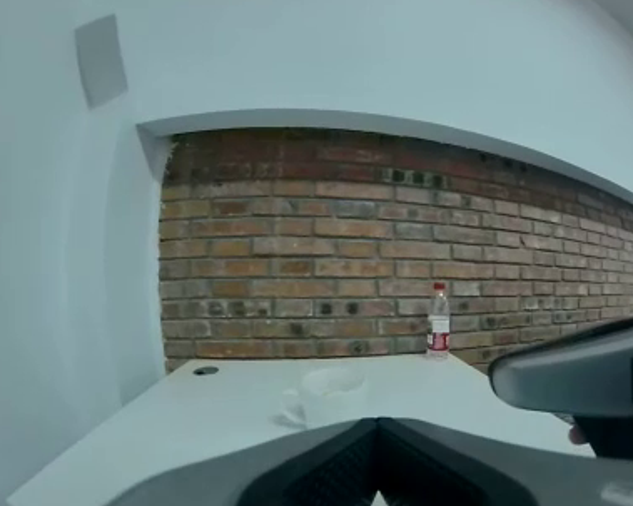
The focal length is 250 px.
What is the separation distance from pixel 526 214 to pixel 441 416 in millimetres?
798

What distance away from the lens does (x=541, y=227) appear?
0.72 m

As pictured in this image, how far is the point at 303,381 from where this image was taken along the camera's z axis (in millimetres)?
355

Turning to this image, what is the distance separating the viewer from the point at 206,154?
2.475 ft

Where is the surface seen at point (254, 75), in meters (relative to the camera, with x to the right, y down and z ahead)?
(-0.172, -0.462, 0.619)

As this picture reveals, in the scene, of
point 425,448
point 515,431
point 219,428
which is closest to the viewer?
point 425,448

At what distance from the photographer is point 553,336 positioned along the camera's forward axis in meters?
0.67

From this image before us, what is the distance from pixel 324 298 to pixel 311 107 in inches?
19.65

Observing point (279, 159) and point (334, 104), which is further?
point (279, 159)

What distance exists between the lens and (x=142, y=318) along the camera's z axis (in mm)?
634

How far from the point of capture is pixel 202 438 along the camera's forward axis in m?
0.31

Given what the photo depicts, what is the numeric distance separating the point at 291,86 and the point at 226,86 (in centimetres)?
16.7

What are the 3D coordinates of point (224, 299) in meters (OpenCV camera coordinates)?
(-0.262, 0.126, 0.704)

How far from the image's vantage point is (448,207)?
72.7 centimetres

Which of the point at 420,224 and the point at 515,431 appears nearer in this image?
the point at 515,431

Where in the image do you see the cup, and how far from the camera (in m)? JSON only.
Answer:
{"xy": [321, 393], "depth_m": 0.301}

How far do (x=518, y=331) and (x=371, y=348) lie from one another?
1.802 feet

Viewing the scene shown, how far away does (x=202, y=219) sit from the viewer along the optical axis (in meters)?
0.73
